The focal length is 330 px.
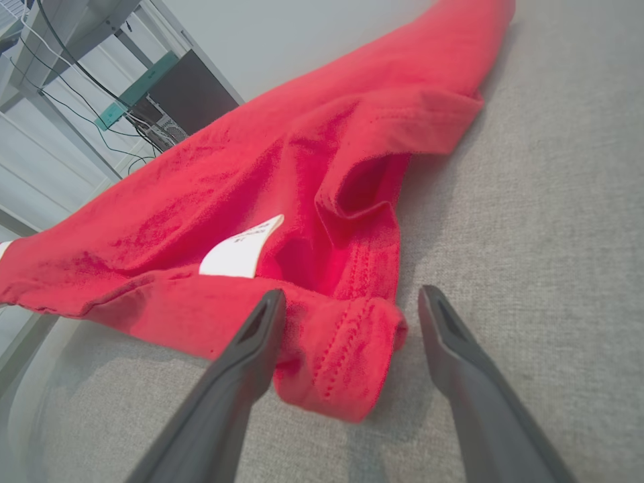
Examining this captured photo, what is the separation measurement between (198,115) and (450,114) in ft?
5.423

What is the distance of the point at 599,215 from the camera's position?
99 millimetres

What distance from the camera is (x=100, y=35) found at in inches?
55.18

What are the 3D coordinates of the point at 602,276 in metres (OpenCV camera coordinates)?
(0.081, 0.010, 0.088)

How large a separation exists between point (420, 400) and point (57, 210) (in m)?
2.717

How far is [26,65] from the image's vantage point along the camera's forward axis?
1090 millimetres

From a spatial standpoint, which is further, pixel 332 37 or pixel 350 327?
pixel 332 37

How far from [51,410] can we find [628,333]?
15.86 inches

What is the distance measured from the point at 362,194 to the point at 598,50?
0.426 feet

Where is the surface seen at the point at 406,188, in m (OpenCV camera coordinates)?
(0.041, -0.026, 0.164)

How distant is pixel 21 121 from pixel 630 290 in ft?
9.599

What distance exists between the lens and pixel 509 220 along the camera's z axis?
118 millimetres

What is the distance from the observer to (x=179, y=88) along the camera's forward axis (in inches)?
61.12

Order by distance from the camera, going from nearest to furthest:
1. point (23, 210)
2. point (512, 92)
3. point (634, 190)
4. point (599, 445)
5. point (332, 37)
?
point (599, 445)
point (634, 190)
point (512, 92)
point (332, 37)
point (23, 210)

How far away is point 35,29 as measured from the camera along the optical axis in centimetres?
94.3

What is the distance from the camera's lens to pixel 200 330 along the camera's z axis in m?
0.139

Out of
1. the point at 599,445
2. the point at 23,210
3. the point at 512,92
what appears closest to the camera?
the point at 599,445

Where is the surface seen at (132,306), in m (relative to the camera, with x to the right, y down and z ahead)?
(-0.096, 0.033, 0.173)

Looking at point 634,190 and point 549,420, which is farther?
point 634,190

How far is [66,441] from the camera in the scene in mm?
247

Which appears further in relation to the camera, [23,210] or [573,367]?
[23,210]

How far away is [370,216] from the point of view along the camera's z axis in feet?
0.463

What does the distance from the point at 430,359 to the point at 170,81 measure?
68.51 inches
